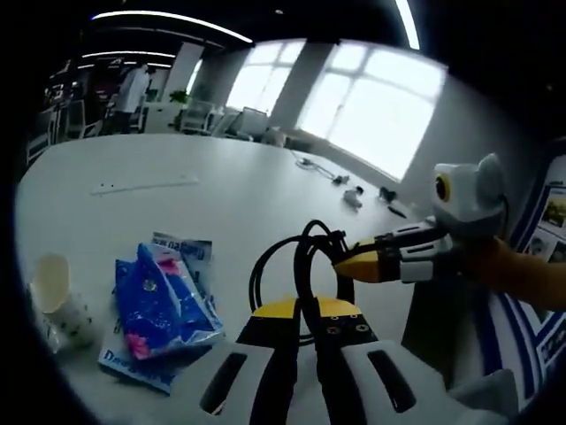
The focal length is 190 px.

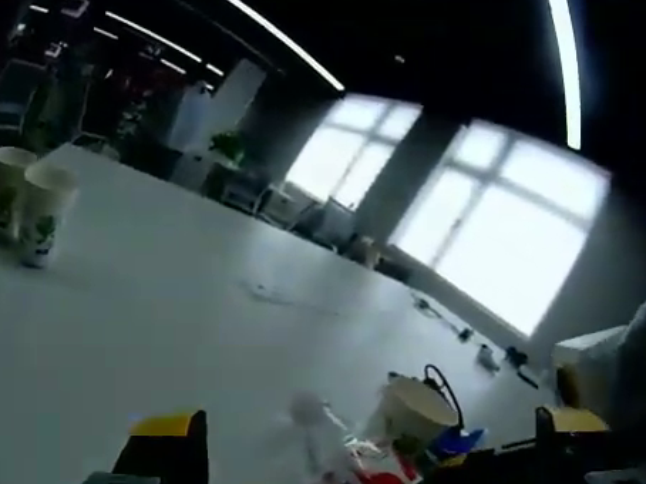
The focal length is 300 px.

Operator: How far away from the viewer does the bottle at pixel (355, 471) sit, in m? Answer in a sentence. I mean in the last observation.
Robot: Along the camera's viewing axis, the bottle at pixel (355, 471) is 0.15 metres out.
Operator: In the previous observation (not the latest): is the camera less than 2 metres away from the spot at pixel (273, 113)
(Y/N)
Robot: N.
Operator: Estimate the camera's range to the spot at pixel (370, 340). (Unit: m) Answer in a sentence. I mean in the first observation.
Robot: The spot at pixel (370, 340) lies at roughly 0.06 metres from the camera.
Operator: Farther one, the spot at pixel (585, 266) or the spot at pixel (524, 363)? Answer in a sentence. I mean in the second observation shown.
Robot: Of the pair the spot at pixel (585, 266) and the spot at pixel (524, 363), the one farther out is the spot at pixel (585, 266).
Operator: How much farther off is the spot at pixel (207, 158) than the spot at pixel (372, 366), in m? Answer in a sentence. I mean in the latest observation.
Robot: The distance from the camera to the spot at pixel (207, 158) minus the distance to the spot at pixel (372, 366) comes out to 2.41 metres.
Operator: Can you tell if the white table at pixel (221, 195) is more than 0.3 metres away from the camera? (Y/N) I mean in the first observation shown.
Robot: Y.
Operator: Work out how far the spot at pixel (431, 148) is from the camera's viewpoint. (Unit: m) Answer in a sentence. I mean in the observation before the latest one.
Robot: Measured from the camera, the spot at pixel (431, 148) is 1.67 metres away.
